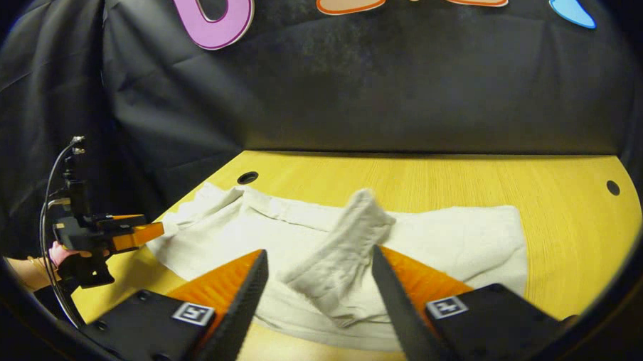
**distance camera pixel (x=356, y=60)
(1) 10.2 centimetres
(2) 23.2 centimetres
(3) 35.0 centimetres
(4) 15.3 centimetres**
(3) 35.0 centimetres

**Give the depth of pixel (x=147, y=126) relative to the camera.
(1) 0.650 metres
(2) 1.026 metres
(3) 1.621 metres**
(1) 0.650 metres

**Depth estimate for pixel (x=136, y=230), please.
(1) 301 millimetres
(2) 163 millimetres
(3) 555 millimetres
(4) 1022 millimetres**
(1) 301 millimetres

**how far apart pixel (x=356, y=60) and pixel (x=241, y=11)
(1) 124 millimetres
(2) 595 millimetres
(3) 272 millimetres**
(3) 272 millimetres

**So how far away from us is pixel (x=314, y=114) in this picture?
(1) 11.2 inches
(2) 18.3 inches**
(2) 18.3 inches

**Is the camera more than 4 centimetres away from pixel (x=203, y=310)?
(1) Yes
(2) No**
(1) Yes

